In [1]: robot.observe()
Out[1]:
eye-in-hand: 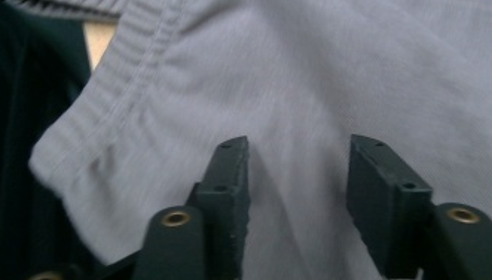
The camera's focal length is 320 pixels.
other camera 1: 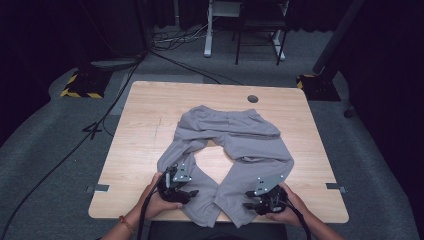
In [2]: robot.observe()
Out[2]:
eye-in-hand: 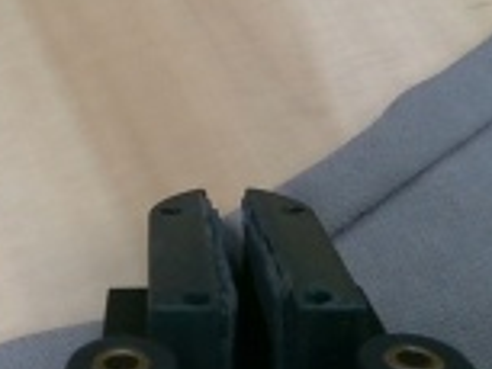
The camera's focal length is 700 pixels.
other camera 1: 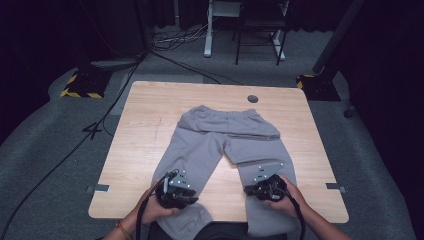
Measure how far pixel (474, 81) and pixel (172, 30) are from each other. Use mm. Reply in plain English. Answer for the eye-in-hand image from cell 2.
As the crow flies, pixel (474, 81) to pixel (172, 30) is 68 millimetres.
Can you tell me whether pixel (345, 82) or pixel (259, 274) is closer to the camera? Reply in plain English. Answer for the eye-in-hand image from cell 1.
Comparing pixel (345, 82) and pixel (259, 274), the smaller distance from the camera belongs to pixel (259, 274).
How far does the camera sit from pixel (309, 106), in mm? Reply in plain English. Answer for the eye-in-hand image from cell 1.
Judging by eye, pixel (309, 106) is 161 millimetres from the camera.
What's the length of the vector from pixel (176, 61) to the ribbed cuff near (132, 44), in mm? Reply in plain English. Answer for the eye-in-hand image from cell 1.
The real-world distance between pixel (176, 61) and the ribbed cuff near (132, 44) is approximately 26 millimetres.
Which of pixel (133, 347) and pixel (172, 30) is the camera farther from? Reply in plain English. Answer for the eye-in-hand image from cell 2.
Checking pixel (133, 347) against pixel (172, 30), the farther from the camera turns out to be pixel (172, 30).
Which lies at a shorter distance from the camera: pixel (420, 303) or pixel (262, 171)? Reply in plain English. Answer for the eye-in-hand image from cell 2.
Between pixel (420, 303) and pixel (262, 171), the lens is nearest to pixel (420, 303).
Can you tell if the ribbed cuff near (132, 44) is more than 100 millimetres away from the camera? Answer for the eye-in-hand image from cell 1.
Yes
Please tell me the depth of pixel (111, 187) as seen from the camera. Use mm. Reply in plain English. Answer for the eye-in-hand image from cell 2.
Along the camera's viewing axis, pixel (111, 187) is 149 millimetres out.
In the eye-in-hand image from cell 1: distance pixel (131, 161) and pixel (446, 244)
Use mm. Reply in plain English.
In the real scene, pixel (131, 161) and pixel (446, 244) are separated by 138 millimetres, point to point.
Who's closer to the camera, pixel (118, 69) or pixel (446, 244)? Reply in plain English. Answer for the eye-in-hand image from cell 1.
In the depth comparison of pixel (118, 69) and pixel (446, 244), the closer one is pixel (446, 244).
